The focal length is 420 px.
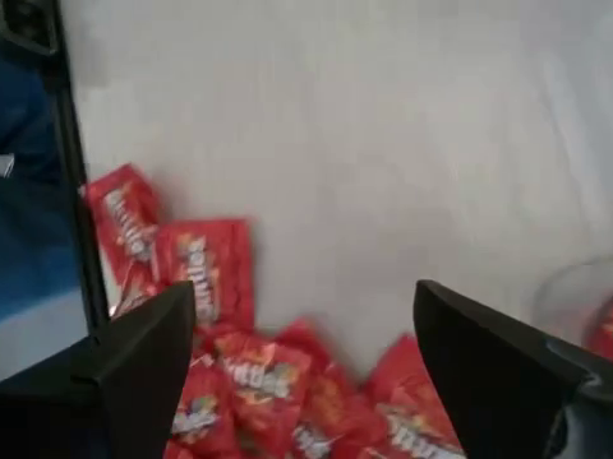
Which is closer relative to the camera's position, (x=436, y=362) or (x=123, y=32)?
(x=436, y=362)

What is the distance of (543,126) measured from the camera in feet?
0.771

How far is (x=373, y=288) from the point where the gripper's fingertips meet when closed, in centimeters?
15.6

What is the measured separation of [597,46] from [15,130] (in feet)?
2.304

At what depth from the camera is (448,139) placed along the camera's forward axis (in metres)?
0.248

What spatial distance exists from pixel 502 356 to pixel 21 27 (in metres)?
0.375

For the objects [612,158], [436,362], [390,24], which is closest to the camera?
[436,362]

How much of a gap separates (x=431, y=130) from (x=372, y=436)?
184 mm

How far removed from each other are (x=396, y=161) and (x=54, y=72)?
28.4 cm

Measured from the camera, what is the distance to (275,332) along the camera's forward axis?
27.7 centimetres

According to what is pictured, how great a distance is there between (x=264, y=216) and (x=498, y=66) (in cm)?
16.4

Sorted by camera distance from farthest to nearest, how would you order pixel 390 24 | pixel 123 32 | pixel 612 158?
pixel 123 32 → pixel 390 24 → pixel 612 158

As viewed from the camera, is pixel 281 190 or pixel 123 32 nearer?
pixel 281 190

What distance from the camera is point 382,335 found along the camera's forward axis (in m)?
0.258

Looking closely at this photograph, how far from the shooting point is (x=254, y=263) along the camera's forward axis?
0.923ft

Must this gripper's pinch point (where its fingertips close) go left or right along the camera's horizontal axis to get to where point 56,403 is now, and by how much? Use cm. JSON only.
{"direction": "left", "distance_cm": 2.9}

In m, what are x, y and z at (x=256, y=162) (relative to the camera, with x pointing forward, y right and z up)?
(0.281, -0.035, 0.046)

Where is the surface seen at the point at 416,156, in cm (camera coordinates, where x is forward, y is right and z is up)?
(25.3, 6.5, 4.4)

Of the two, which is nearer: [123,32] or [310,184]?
[310,184]

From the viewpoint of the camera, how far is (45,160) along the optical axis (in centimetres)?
62.3

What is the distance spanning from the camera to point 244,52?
0.928 ft

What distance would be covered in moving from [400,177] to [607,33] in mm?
126

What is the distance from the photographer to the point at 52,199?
618 mm

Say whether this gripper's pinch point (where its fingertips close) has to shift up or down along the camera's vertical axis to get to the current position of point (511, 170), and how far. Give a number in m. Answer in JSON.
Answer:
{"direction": "up", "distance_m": 0.052}

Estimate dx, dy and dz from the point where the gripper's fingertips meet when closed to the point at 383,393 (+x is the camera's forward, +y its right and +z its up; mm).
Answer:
(141, 44, -79)

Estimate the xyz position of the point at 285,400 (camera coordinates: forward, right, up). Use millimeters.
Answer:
(251, -13, -105)

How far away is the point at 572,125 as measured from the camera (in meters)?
0.231
